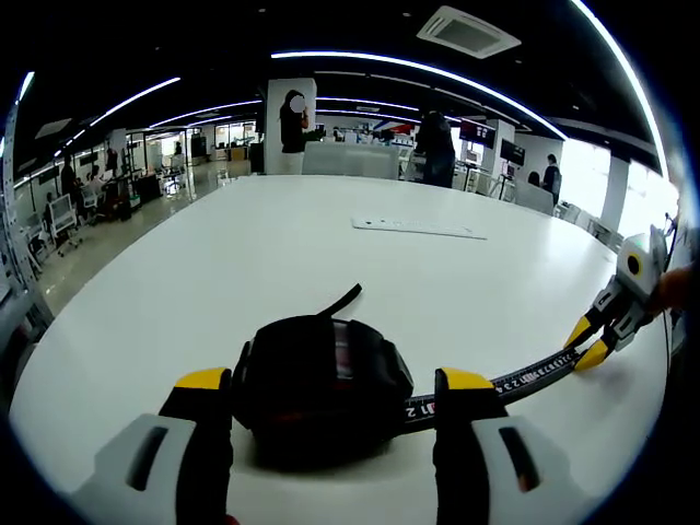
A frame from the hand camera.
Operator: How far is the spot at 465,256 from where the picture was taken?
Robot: 348 millimetres
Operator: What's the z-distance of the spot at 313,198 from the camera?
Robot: 586 millimetres
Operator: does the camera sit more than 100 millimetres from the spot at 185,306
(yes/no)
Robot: yes
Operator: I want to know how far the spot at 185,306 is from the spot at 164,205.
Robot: 4027 millimetres
